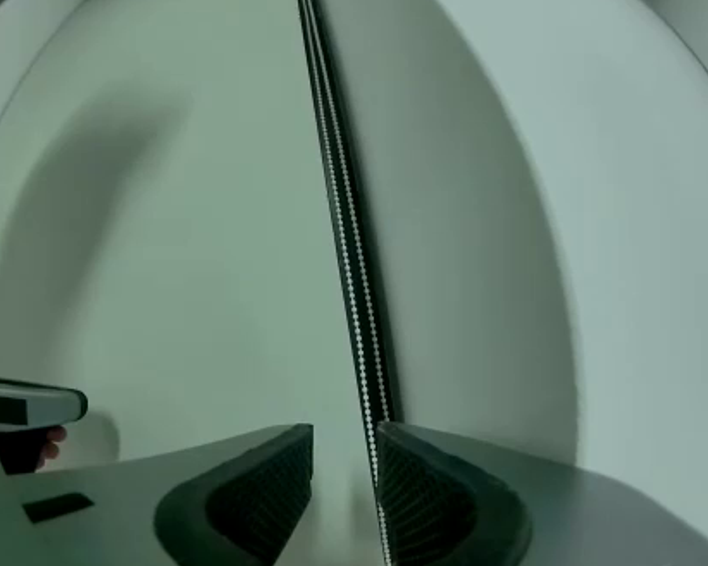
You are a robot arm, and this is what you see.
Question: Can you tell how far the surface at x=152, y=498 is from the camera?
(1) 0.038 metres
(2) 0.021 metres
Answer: (1)

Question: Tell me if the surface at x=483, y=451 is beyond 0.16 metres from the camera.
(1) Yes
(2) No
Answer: (2)

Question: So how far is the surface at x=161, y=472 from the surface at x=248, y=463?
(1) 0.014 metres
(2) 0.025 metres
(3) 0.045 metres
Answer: (2)

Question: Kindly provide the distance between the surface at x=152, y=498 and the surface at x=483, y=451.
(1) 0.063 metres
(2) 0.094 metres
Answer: (2)

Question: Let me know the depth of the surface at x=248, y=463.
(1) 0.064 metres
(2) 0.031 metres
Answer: (1)

